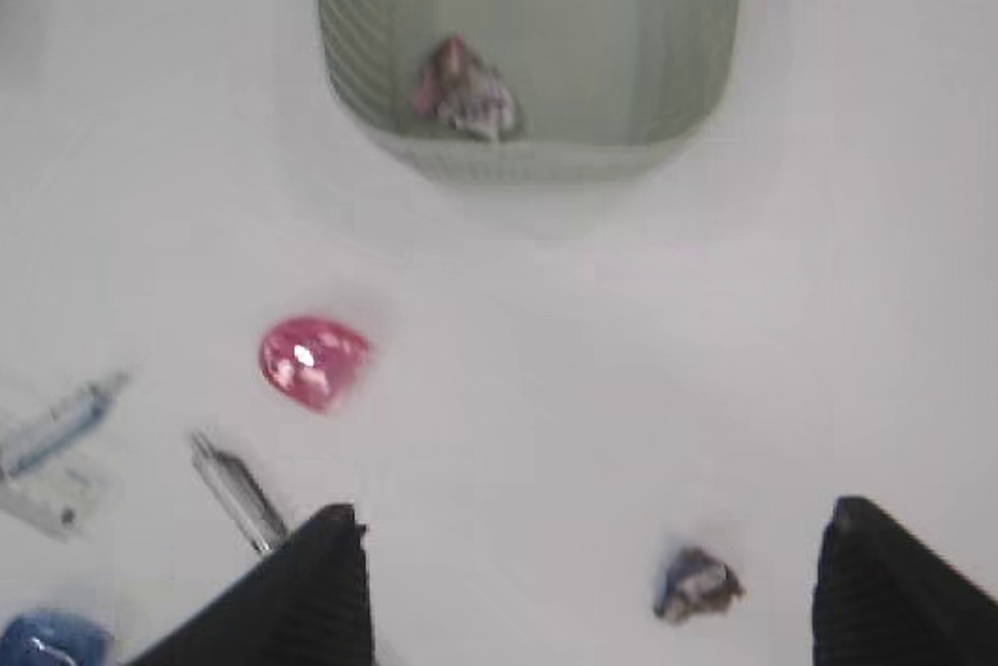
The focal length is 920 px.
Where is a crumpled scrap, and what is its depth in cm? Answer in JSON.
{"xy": [468, 89], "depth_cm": 40.9}
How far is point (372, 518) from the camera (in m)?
0.394
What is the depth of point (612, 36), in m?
0.426
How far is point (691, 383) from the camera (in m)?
0.411
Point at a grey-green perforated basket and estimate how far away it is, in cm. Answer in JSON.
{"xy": [389, 32], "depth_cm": 41.2}
